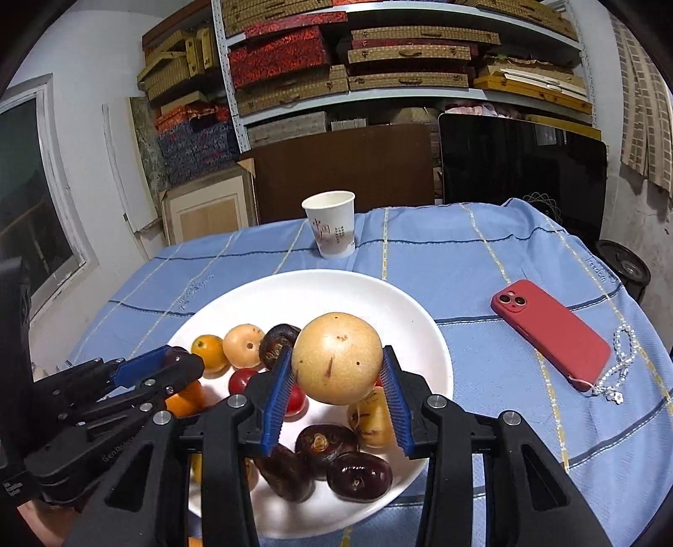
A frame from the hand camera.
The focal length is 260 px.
- gripper opening for the pale round fruit at column 337, row 354: 4.0 cm
- the red phone distance to camera: 18.4 cm
- the paper cup aperture needed: 5.8 cm
